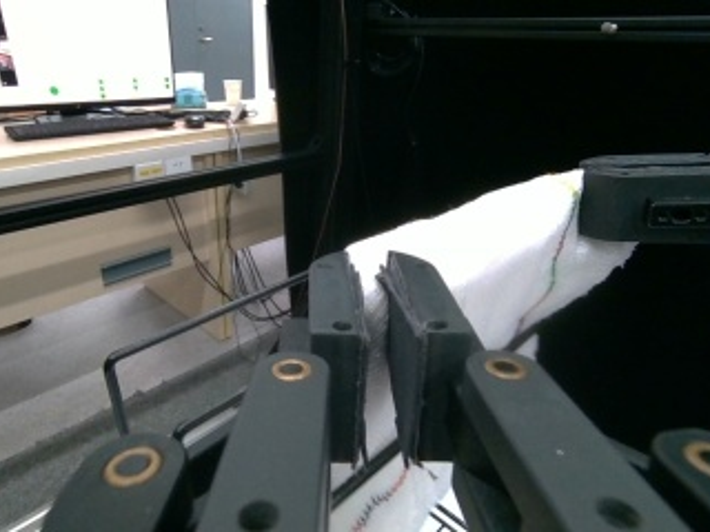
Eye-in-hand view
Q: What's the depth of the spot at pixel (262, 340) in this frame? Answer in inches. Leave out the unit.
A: 67.0
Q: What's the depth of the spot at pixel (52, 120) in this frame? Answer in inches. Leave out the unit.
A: 51.8
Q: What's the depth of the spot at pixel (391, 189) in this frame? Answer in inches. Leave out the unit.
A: 56.6
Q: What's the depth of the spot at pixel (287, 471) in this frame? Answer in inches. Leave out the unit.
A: 2.1
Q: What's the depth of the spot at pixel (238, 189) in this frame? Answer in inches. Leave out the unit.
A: 59.5
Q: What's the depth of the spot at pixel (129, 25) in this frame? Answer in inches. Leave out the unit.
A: 55.5
